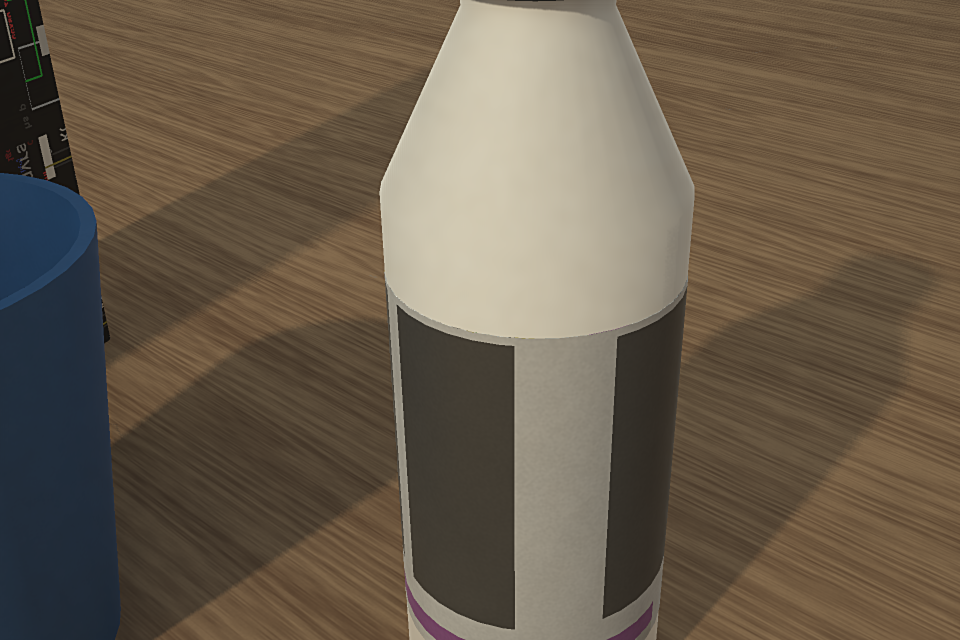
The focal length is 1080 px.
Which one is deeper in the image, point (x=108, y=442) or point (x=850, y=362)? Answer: point (x=850, y=362)
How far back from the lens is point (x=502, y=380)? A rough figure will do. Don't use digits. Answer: eighteen centimetres
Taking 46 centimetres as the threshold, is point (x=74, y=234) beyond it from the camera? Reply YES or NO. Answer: NO
